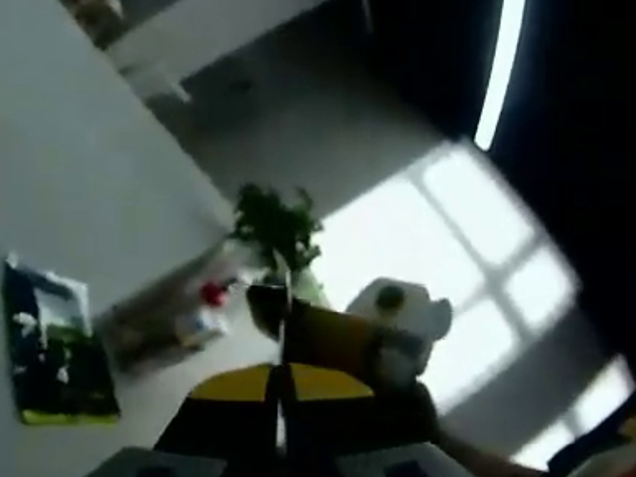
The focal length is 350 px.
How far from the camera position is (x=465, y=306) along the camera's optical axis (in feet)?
8.07

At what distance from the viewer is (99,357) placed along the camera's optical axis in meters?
0.30

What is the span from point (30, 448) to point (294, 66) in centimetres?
382.2

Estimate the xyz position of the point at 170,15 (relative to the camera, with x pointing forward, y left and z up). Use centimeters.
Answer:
(221.8, 113.1, 178.3)

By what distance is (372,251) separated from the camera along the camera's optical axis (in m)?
2.72

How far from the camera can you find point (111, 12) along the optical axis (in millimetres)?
1739

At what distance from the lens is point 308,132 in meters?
3.13

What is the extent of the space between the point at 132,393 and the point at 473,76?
10.671 feet

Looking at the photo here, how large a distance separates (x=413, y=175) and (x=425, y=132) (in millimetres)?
463

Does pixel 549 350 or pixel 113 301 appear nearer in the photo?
pixel 113 301

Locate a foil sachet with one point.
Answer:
[281, 344]

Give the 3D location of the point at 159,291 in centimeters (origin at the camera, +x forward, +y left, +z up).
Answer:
(32.6, 15.7, -5.6)

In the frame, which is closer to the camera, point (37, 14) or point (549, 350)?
point (37, 14)

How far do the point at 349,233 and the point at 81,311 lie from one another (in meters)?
2.53

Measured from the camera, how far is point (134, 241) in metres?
0.53

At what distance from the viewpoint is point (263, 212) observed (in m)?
1.16

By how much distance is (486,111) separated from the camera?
217.4 centimetres

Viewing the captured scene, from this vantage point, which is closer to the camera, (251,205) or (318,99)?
(251,205)
